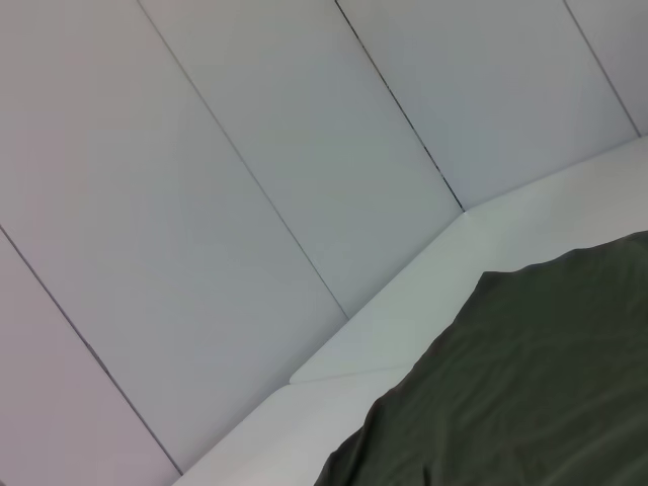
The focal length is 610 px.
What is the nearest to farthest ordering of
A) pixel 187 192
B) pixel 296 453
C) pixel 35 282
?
1. pixel 296 453
2. pixel 35 282
3. pixel 187 192

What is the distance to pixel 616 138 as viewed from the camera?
1.002 metres

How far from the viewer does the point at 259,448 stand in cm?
77.1

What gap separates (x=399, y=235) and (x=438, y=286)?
0.949 ft

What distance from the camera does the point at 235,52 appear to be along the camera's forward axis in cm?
112.3

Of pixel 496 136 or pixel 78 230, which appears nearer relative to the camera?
pixel 78 230

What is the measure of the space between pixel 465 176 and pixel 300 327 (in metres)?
0.470

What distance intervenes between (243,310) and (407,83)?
1.882 ft

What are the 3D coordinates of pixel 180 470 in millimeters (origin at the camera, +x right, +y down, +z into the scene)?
(-214, 322, 888)

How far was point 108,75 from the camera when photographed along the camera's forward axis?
997 mm

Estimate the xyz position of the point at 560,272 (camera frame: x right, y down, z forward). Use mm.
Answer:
(254, 30, 680)

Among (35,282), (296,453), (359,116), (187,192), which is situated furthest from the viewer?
(359,116)

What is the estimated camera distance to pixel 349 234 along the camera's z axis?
1.153 m

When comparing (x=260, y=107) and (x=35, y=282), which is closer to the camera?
(x=35, y=282)

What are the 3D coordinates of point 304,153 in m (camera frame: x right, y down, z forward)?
(-0.049, -0.174, 1.150)

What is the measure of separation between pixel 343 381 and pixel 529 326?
0.283m

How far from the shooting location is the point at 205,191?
40.74 inches

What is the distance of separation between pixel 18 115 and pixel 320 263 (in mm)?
532

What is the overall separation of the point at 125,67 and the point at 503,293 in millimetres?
705

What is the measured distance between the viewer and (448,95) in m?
1.182

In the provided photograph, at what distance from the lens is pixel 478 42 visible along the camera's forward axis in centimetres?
108.8

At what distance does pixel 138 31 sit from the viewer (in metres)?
1.037
